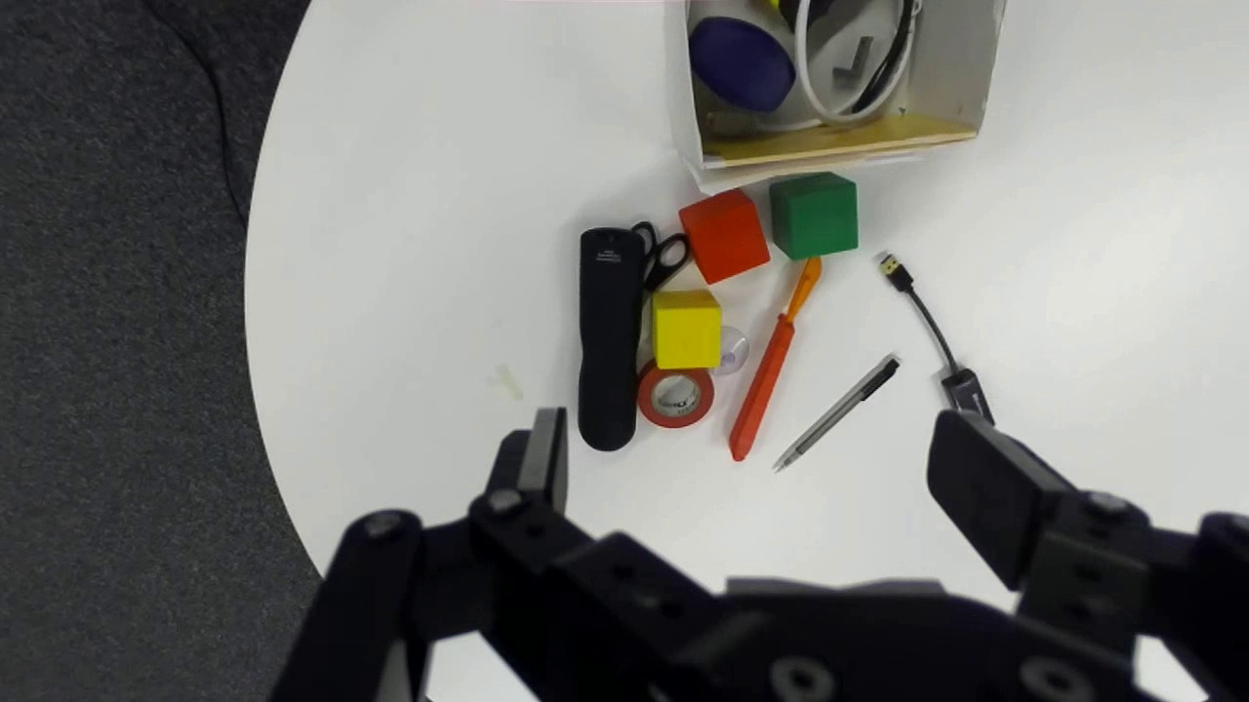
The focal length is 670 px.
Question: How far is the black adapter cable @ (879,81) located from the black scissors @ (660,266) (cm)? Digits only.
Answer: 20.3

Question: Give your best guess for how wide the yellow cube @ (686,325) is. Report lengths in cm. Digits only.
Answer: 5.2

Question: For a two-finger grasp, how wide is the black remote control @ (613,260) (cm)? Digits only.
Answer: 4.7

